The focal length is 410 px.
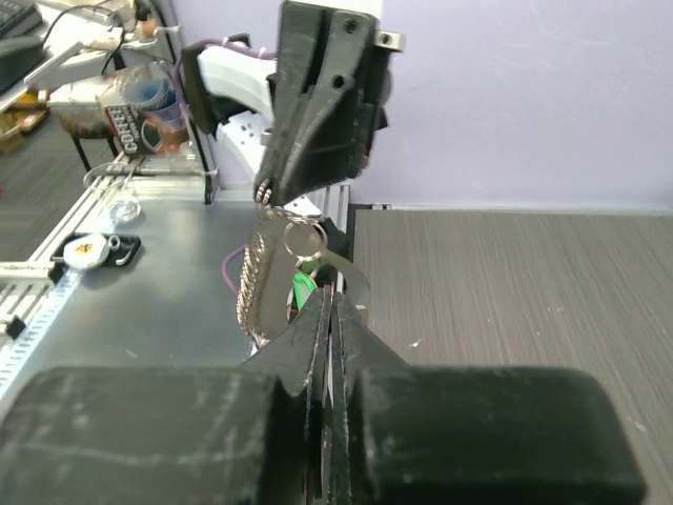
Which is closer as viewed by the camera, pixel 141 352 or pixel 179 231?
pixel 141 352

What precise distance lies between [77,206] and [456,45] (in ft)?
2.690

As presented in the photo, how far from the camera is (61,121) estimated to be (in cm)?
148.1

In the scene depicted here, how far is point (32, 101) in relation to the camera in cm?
282.2

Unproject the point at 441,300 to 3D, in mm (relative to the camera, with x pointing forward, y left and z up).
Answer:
(668, -167, -78)

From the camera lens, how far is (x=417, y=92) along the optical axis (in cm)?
75.1

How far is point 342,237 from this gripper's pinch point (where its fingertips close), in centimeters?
45.3

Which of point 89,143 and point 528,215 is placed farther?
point 89,143

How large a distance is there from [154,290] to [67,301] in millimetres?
143

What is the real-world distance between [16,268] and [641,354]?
101.4cm

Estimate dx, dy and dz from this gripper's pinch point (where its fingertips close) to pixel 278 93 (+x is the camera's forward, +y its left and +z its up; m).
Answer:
(0.094, 0.033, 0.112)

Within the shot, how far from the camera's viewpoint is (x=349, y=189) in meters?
0.904

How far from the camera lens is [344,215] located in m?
0.824

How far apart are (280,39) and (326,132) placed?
0.201 feet

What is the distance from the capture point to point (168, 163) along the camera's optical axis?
3.246 ft

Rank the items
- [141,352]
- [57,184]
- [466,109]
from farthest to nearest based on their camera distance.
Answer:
[57,184] → [466,109] → [141,352]

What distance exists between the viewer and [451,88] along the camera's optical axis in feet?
2.437

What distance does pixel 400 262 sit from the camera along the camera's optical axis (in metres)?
0.733

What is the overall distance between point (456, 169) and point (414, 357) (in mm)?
441

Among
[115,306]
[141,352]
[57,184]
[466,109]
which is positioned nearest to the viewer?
[141,352]

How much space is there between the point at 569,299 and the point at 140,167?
0.950 metres

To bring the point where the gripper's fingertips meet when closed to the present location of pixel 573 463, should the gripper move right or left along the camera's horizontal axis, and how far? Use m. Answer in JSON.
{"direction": "right", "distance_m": 0.020}

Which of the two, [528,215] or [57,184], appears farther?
[57,184]

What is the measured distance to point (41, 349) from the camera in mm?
616

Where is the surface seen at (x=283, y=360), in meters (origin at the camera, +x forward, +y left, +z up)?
(0.084, 0.011, -0.022)

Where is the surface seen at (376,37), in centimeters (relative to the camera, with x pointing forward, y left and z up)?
(24.9, -2.4, 13.1)

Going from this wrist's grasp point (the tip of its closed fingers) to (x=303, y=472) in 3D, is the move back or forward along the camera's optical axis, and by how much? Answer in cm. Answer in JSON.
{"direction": "back", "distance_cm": 8.4}
